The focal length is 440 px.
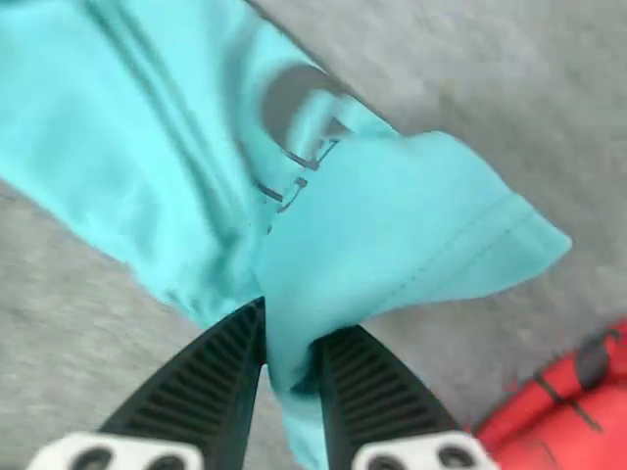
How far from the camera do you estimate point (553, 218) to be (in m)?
0.238

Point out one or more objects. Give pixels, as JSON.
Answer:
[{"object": "teal shirt", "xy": [412, 225]}]

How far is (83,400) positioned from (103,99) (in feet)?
0.542

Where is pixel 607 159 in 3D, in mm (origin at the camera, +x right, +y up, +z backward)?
(152, 37, -228)

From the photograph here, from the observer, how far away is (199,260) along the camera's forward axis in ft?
0.684

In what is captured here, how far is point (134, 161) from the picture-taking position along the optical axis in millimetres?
199

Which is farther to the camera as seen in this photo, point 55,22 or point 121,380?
point 121,380

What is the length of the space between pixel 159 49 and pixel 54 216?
9.7 centimetres

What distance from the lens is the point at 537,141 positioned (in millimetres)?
228

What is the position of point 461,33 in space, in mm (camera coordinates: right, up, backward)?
(72, 94, -212)

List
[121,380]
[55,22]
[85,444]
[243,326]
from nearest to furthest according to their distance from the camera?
[85,444] → [243,326] → [55,22] → [121,380]

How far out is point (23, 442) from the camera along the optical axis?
0.833 ft

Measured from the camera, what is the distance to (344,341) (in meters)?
0.113

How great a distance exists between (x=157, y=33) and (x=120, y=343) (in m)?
0.158

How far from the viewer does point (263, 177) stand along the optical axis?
0.204m

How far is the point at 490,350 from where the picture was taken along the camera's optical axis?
25.6 cm

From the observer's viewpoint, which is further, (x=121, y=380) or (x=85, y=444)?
(x=121, y=380)

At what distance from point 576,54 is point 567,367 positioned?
0.553ft
